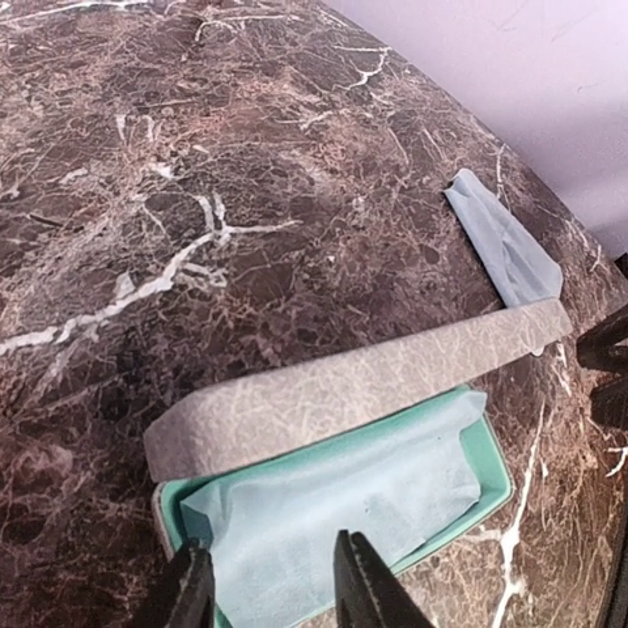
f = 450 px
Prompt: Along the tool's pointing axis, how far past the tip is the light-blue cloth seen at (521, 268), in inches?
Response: 9.2 inches

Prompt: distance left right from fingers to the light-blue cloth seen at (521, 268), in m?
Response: right 0.194 metres

